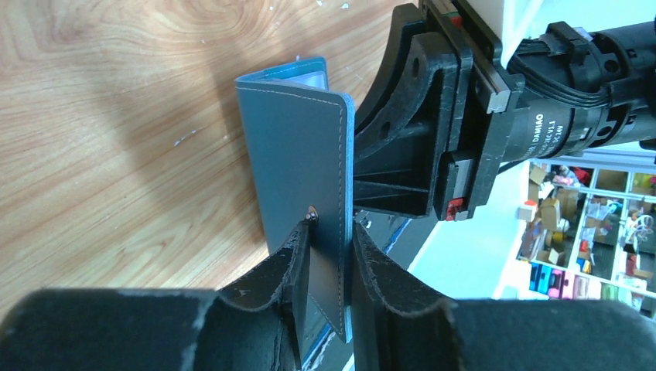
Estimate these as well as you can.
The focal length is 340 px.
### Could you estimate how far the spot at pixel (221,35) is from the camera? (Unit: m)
0.164 m

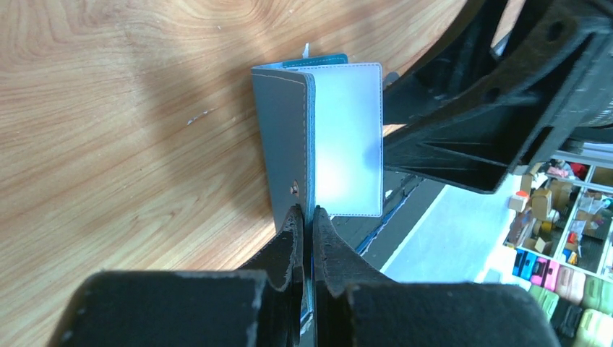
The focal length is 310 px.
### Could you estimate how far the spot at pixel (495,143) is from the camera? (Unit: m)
0.173 m

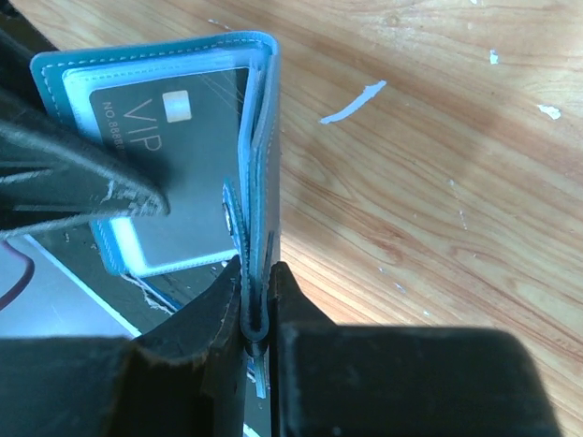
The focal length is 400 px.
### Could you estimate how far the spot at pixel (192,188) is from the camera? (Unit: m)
0.153 m

